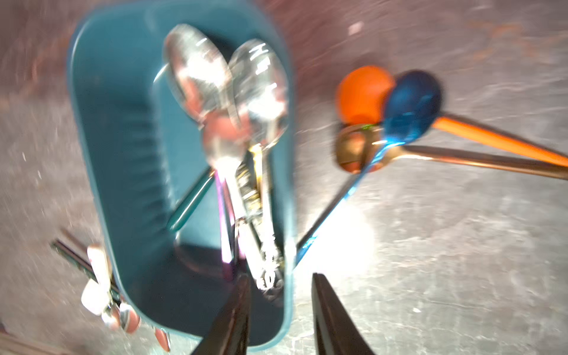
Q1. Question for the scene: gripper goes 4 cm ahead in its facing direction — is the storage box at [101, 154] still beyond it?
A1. Yes

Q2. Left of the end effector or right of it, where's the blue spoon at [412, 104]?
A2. Right

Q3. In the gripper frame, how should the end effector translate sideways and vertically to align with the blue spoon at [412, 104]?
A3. Right: 9.5 cm, then up: 6.5 cm

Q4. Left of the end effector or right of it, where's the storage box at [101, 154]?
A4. Left

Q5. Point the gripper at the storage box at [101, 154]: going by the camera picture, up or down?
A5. Up

